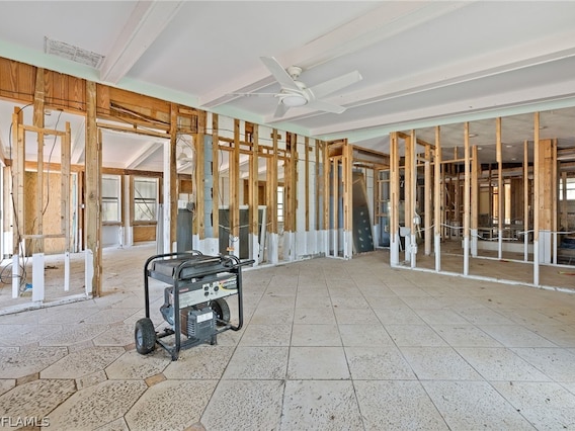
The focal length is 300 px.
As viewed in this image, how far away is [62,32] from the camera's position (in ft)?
10.8

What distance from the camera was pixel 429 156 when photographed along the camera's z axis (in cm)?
697

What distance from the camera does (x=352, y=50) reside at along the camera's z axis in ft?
10.2

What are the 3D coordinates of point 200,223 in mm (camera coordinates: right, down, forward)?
(-1476, 130, 5272)

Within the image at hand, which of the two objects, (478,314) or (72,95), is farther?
(72,95)

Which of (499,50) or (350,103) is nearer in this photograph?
(499,50)

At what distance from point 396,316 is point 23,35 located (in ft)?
16.6

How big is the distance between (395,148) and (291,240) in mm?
2982

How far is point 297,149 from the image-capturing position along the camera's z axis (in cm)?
693

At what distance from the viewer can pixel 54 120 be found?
5341 mm

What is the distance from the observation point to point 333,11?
2.76 meters

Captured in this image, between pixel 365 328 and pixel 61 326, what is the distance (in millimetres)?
3131

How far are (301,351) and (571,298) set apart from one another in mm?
3876

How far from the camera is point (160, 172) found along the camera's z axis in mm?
10795

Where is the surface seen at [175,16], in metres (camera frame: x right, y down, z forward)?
(-1.06, -1.89, 2.93)

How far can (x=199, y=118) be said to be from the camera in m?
5.24

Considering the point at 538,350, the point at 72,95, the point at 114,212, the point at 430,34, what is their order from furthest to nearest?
the point at 114,212, the point at 72,95, the point at 430,34, the point at 538,350

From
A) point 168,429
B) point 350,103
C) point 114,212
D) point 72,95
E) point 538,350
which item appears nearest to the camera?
point 168,429

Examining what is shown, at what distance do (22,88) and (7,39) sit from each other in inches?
20.0

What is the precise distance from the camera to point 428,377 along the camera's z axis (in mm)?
2128

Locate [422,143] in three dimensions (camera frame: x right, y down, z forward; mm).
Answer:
(3161, -1691, 6926)

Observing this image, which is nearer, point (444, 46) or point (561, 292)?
point (444, 46)

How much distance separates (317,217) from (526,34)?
16.7 feet
